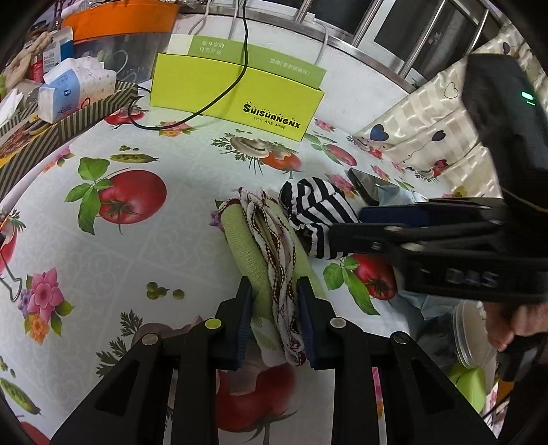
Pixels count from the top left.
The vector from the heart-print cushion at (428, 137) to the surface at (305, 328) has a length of 55.8 centimetres.
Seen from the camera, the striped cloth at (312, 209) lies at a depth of 14.6 centimetres.
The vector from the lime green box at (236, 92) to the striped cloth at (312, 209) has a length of 23.9 centimetres.
